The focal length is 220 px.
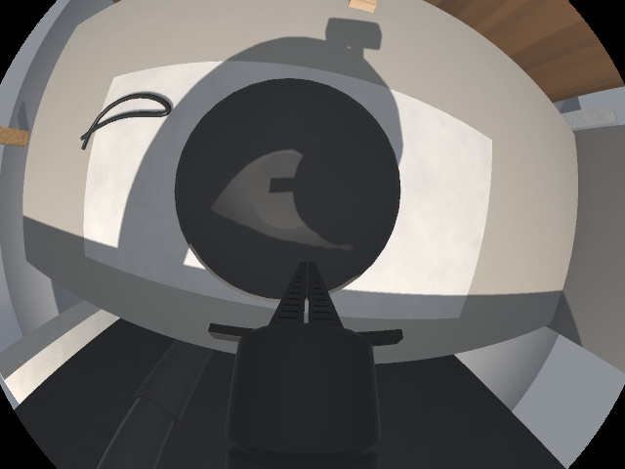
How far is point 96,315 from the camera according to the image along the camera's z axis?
0.74 metres

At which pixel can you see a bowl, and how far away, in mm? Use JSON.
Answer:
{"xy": [286, 188], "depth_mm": 191}

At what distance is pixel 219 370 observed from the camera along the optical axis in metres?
0.50

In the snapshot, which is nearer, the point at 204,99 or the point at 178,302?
the point at 204,99

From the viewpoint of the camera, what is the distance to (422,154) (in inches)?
7.92

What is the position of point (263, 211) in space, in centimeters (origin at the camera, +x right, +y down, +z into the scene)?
(-4.5, -2.1, 19.2)

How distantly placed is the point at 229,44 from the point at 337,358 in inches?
11.62

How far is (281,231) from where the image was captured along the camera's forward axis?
19.6 cm

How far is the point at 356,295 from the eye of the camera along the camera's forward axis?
0.22 metres

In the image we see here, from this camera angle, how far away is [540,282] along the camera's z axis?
0.26 metres

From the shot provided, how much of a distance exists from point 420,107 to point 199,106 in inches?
9.41

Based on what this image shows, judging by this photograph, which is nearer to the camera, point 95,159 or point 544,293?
point 95,159

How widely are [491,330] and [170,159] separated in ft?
1.71

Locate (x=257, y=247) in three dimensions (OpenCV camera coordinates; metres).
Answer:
(-0.049, 0.012, 0.188)

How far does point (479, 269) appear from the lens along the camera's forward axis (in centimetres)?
23.1

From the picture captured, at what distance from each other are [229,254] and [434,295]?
232mm

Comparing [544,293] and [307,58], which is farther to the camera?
[544,293]

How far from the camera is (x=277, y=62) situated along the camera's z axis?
0.17 m
